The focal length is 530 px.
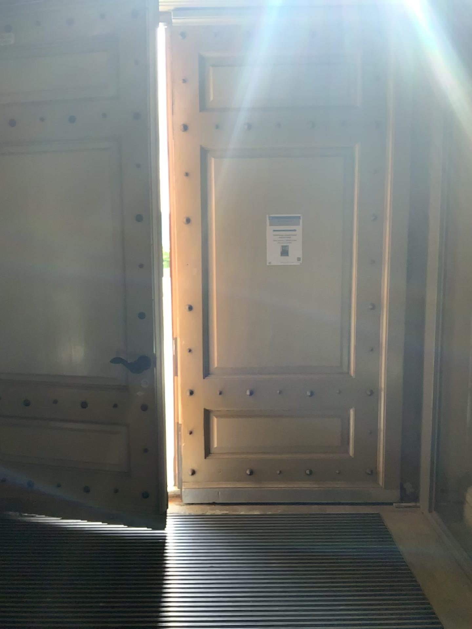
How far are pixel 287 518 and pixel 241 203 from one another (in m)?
1.86

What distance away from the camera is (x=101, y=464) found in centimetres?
304

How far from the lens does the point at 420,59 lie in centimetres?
295

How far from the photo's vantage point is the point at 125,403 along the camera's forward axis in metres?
2.93

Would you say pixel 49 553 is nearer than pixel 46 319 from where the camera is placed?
Yes

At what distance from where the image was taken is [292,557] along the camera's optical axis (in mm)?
2676

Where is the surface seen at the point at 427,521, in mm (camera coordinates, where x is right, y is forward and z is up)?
(1106, 3020, -1224)

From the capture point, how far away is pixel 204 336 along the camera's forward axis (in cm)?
320

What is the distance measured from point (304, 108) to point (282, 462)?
6.96 ft

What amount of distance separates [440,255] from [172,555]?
2.14 meters

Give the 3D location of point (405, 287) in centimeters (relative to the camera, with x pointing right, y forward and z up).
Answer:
(100, 308, 12)

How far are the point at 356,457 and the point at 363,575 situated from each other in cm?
82

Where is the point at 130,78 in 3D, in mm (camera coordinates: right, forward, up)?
(-544, 2734, 1190)

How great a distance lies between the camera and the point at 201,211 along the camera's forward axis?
123 inches

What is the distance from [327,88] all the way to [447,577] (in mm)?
2631

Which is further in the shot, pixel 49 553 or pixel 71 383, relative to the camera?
pixel 71 383

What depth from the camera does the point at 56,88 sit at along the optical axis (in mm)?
2844

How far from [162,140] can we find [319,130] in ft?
3.00

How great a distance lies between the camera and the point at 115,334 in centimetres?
292

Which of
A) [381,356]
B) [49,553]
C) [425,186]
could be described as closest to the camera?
[49,553]

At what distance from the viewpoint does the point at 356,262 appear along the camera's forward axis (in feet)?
10.2

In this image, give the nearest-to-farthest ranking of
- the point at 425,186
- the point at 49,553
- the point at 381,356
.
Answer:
the point at 49,553
the point at 425,186
the point at 381,356

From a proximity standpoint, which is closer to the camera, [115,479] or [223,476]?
[115,479]
